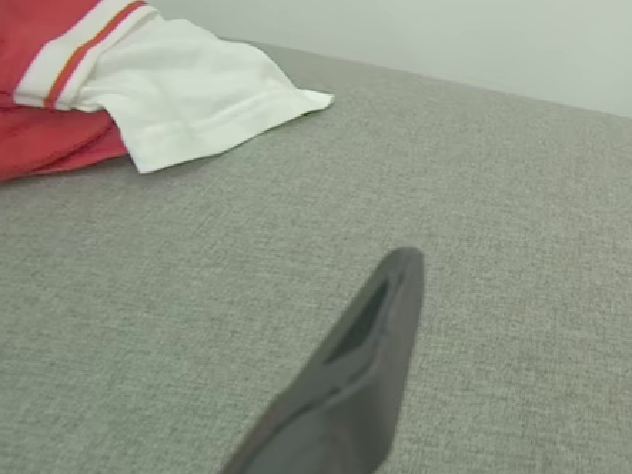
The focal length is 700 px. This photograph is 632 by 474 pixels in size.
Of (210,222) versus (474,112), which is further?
(474,112)

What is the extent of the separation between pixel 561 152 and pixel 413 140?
83 mm

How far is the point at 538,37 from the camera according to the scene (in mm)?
595

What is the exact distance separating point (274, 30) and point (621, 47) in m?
0.315

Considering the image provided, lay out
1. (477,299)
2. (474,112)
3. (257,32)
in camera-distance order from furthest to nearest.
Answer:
(257,32) > (474,112) > (477,299)

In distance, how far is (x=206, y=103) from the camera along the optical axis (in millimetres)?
367

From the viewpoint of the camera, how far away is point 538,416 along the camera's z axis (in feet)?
0.716

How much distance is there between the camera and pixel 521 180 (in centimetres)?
33.9

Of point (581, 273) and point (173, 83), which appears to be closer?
point (581, 273)

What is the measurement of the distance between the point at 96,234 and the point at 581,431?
20.2 cm

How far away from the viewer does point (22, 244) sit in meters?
0.306

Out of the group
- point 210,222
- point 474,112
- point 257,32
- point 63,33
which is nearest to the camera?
point 210,222

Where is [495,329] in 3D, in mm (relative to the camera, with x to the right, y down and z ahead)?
(64, 34, 251)

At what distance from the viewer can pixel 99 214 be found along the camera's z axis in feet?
1.045

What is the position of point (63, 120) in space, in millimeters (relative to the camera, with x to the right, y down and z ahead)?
(-100, -48, 335)

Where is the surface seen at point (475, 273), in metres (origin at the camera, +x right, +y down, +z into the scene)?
(0.062, 0.014, 0.276)

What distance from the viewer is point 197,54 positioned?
37.7cm

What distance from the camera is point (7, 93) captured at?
0.323 meters

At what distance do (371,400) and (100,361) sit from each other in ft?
0.593

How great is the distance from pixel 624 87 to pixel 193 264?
45.9 cm

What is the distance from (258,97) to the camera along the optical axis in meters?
0.382

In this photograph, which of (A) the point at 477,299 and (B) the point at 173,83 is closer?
(A) the point at 477,299

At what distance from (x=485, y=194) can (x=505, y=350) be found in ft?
0.346
